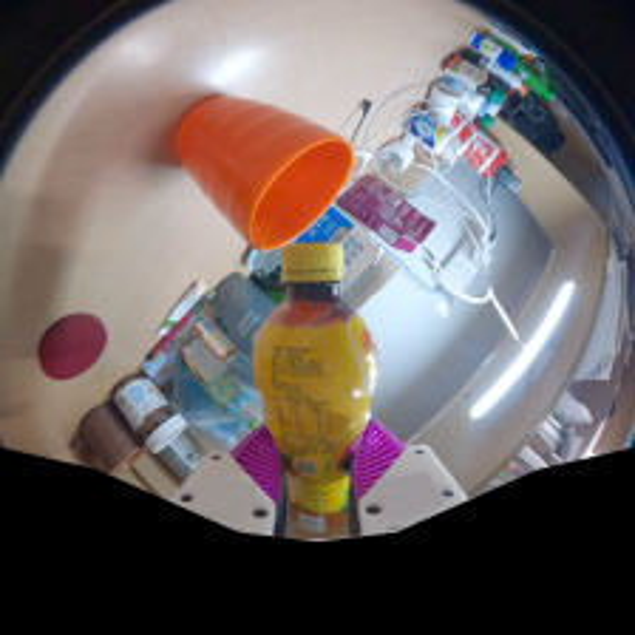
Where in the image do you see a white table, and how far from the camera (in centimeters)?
(525, 313), 48.8 centimeters

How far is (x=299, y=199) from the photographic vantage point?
0.472ft

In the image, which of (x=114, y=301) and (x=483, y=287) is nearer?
(x=114, y=301)

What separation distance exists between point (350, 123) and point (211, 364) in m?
0.38

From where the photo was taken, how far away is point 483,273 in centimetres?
54.9

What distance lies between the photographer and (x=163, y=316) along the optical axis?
0.27 meters

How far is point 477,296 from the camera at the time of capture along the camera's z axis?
55.8cm

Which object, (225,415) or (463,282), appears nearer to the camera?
(225,415)

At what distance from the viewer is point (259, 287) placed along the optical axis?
392 mm

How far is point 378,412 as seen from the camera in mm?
609

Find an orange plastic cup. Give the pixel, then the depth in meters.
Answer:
(262, 165), 0.085 meters

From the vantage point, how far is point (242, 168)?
3.48 inches

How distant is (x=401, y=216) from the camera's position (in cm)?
38.2

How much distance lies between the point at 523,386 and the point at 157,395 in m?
0.60

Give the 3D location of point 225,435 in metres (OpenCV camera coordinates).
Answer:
(-0.170, 0.216, 0.389)

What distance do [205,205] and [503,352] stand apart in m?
0.63

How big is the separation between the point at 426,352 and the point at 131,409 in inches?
24.97

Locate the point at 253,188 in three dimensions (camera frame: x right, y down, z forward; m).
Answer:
(-0.026, -0.051, 0.087)

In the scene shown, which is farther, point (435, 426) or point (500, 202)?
point (500, 202)
